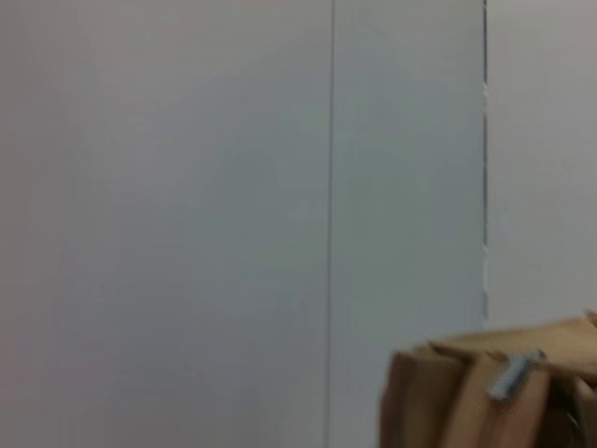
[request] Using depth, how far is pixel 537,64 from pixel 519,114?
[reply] 7.9 centimetres.
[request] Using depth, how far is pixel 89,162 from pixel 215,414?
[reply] 23.6 centimetres.
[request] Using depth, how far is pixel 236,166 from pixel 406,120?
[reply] 32.6 centimetres.
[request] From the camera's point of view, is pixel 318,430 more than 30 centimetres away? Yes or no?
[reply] Yes.
